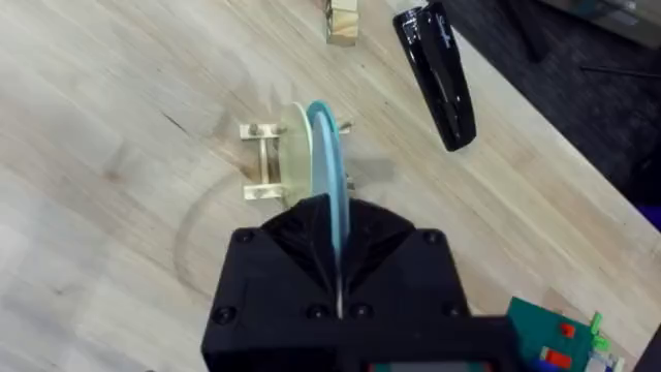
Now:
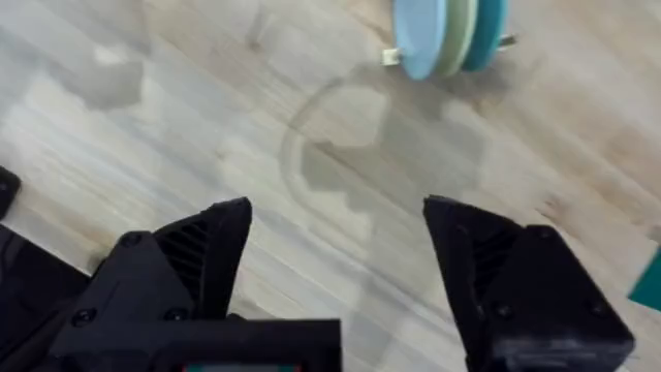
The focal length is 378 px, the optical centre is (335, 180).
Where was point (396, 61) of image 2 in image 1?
[259, 196]
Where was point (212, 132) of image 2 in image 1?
[53, 266]
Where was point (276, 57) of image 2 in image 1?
[137, 188]
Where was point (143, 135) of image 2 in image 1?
out of view
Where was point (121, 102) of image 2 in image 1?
out of view
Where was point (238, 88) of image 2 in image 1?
[90, 218]
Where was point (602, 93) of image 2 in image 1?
[434, 224]
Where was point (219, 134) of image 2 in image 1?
[62, 268]
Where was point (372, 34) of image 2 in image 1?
[238, 171]
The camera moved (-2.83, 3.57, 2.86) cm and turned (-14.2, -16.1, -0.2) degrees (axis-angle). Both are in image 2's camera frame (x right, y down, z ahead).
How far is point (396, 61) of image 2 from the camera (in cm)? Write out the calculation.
Match in image 1: (259, 196)
Lens distortion: small
With the camera's turn undone = (259, 196) rotated by (14.2, 16.1, 0.2) degrees = (366, 101)
Parallax in y = 101 - 61 = 40 px
Pixels from centre = 101 - 180 = -79 px
Depth = (focal length * move down - pixels from centre * move ahead) / parallax = (378 * 3.57 - (-79) * 2.86) / 40 = (1349.46 - (-225.94)) / 40 = 1575.4 / 40 = 39.4 cm
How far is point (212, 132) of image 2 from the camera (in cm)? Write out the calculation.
Match in image 1: (53, 266)
Lens distortion: small
With the camera's turn undone = (53, 266) rotated by (14.2, 16.1, 0.2) degrees = (197, 164)
Parallax in y = 164 - 132 = 32 px
Pixels from centre = 164 - 180 = -16 px
Depth = (focal length * move down - pixels from centre * move ahead) / parallax = (378 * 3.57 - (-16) * 2.86) / 32 = (1349.46 - (-45.76)) / 32 = 1395.22 / 32 = 43.6 cm
